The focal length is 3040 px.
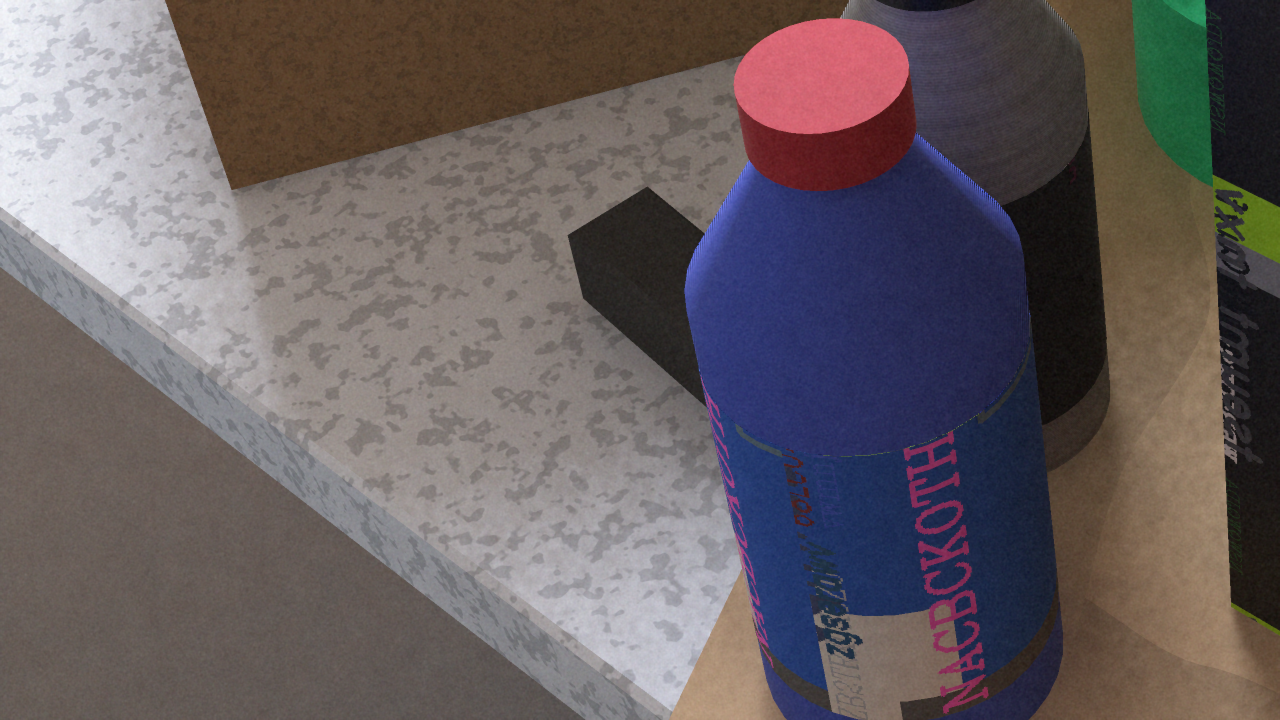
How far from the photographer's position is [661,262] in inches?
26.95

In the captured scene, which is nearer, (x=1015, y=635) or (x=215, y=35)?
(x=1015, y=635)

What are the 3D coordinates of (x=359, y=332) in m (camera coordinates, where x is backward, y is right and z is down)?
(-0.719, -0.066, -0.007)

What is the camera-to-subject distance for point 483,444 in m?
0.687

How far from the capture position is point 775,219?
0.525 meters

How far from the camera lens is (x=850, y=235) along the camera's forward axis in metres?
0.520

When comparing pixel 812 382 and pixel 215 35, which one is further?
pixel 215 35

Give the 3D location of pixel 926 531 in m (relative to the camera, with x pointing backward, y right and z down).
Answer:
(-0.554, 0.052, 0.031)

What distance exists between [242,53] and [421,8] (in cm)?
4.5

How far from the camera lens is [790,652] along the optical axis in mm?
593

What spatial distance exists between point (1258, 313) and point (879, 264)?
0.076 m

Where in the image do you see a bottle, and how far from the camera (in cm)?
(874, 399), 52.9 cm

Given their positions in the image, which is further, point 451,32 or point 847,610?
point 451,32

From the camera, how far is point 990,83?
58.2 centimetres

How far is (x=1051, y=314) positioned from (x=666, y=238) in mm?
105

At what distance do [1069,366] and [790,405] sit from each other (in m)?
0.120

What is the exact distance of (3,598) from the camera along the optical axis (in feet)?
4.180

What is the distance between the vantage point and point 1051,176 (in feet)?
1.961
